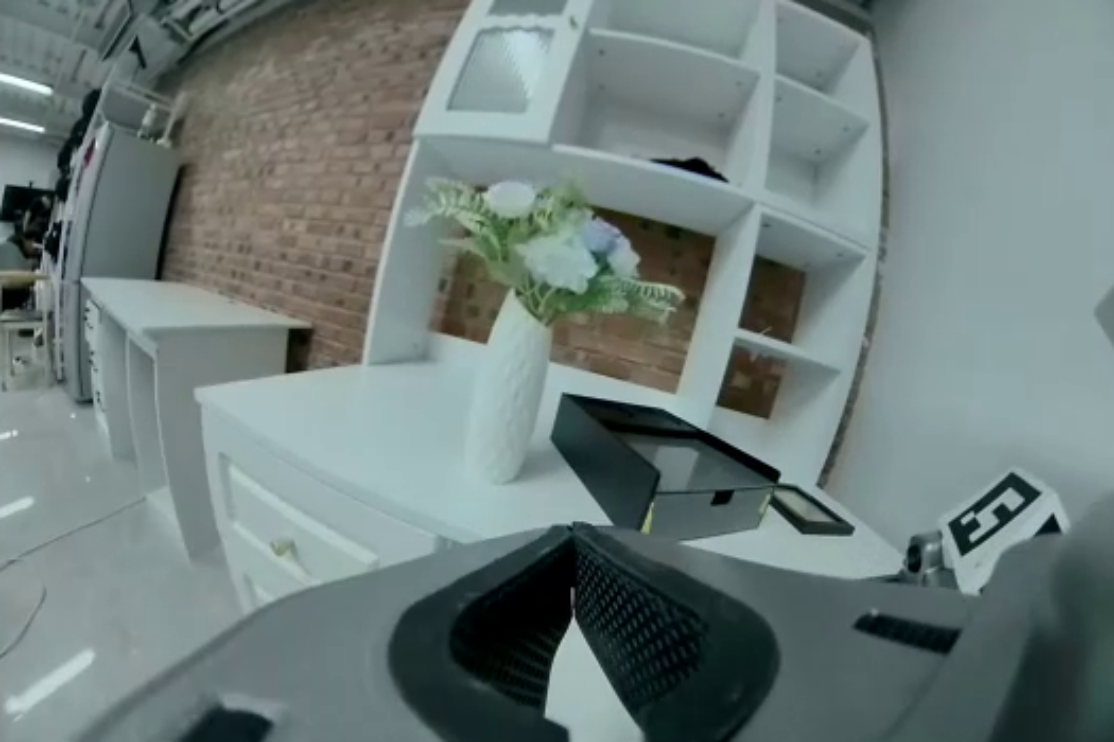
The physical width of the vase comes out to 6.9 cm.
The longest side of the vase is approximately 17.4 cm.
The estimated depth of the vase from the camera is 30.0 cm.
